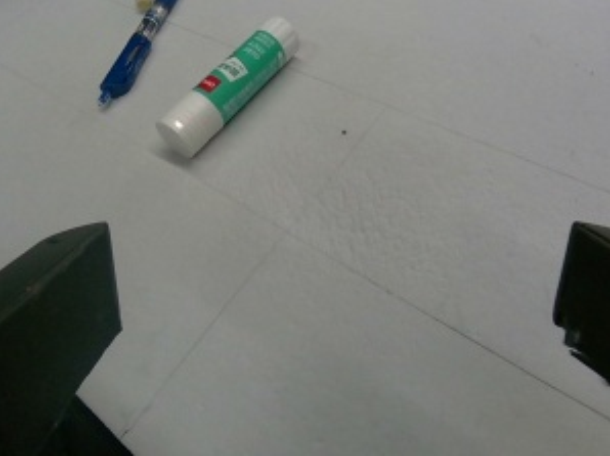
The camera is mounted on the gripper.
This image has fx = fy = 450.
How wide does the glue stick at (224, 93) measure?
Answer:
2.2 cm
Which lies at a shorter distance from the camera: the blue pen or the glue stick at (224, 93)?
Answer:
The glue stick
